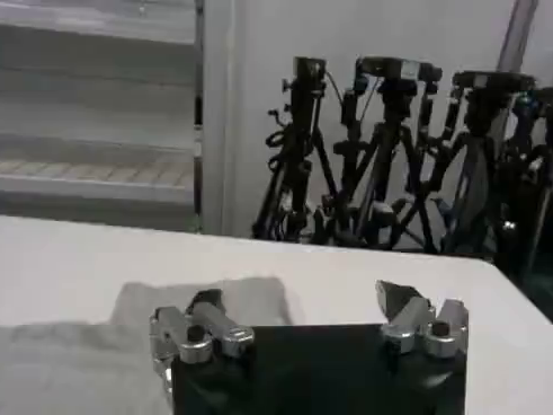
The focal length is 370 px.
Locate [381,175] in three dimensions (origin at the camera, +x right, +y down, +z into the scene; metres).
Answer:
(0.312, -0.095, 1.094)

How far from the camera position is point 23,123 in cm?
123.9

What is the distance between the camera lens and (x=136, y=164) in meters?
1.10

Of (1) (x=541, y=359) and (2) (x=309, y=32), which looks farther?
(2) (x=309, y=32)

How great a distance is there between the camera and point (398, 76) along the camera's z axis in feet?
3.30

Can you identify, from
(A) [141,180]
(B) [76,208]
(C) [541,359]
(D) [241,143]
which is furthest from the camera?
(D) [241,143]

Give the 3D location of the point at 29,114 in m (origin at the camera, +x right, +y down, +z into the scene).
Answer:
(-0.785, -0.296, 1.230)

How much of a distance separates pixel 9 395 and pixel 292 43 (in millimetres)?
1336

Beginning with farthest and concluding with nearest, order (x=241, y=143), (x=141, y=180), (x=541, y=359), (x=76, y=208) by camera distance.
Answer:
(x=241, y=143) > (x=76, y=208) > (x=141, y=180) > (x=541, y=359)

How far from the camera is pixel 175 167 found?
3.589 ft

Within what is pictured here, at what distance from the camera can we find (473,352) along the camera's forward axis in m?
0.35

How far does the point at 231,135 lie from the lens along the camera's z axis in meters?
1.42

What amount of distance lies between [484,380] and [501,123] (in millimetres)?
988

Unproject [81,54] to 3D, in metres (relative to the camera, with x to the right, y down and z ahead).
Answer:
(-0.596, -0.467, 1.179)

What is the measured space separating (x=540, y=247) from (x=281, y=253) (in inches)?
38.10

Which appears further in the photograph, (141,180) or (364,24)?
(364,24)

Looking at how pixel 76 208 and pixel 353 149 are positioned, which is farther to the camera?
pixel 76 208

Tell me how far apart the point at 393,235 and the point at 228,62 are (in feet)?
2.65

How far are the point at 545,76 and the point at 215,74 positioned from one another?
51.93 inches

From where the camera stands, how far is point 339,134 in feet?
4.71

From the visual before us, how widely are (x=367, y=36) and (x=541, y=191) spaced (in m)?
0.81

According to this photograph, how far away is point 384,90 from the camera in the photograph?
105.0 cm

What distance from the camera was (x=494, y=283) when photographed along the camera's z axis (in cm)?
47.6
